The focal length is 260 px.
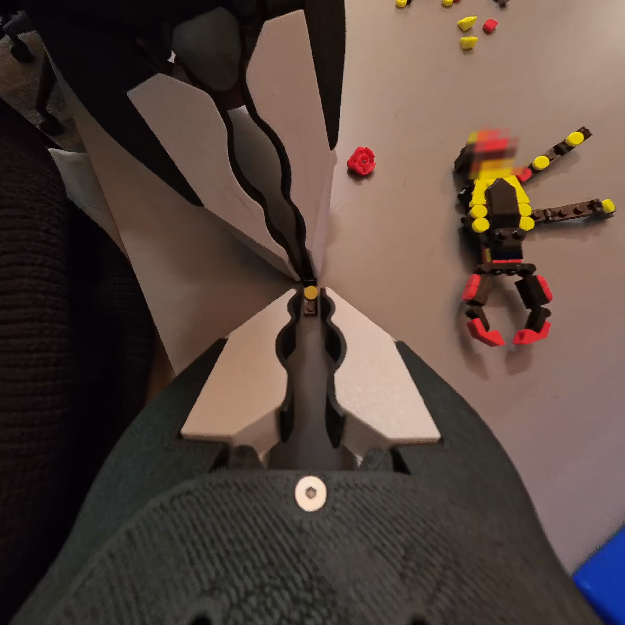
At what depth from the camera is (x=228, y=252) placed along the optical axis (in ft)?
0.536

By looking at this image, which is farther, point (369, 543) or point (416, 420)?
point (416, 420)

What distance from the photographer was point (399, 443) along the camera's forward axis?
6.3 cm

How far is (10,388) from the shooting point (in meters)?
0.111

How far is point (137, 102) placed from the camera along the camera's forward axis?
8.8 centimetres

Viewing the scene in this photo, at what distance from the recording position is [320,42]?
0.089m

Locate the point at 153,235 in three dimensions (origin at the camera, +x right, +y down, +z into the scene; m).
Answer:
(-0.101, -0.049, 0.166)

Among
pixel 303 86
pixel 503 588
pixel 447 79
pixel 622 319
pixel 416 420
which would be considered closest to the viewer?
pixel 503 588

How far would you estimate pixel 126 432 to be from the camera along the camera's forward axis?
0.064 m

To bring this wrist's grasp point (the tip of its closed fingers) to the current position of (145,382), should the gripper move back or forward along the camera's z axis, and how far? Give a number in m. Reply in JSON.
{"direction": "forward", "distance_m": 0.019}

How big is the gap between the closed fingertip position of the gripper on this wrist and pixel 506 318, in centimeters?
11.5

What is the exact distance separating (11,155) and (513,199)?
270mm

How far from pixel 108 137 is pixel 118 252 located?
8.0cm

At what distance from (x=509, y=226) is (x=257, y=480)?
6.72 inches

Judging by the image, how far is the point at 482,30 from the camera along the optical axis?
0.192m

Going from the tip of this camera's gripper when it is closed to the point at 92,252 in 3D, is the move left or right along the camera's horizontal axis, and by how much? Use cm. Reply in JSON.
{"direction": "left", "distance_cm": 13.8}

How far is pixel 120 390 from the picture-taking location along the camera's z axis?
0.157m

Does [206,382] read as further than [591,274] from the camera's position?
No

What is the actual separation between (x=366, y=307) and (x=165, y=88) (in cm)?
12.8

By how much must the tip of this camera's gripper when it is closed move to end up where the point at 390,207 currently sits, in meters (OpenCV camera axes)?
(0.050, -0.053, 0.015)

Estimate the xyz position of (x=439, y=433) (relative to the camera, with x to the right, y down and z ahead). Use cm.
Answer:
(3.1, 3.0, 6.4)

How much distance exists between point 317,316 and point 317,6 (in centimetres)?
12.3

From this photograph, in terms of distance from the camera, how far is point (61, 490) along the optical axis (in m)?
0.122

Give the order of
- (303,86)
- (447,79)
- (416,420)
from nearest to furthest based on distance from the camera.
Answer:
(416,420), (303,86), (447,79)

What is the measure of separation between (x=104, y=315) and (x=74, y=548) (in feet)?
0.472

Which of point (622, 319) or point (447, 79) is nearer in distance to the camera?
point (622, 319)

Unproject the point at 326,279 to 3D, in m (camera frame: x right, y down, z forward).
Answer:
(0.008, -0.020, 0.159)
